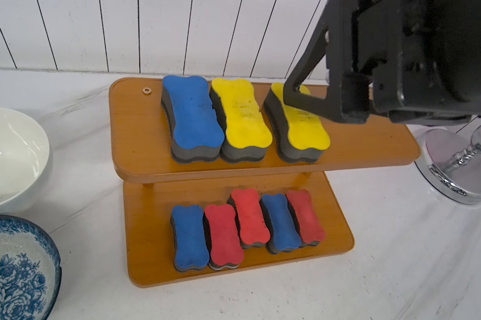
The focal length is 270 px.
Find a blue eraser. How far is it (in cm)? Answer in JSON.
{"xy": [191, 252], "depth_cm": 28.9}
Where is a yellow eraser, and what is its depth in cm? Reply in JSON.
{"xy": [248, 131], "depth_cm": 20.5}
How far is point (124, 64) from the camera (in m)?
0.456
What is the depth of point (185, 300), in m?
0.294
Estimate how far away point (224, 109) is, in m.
0.211
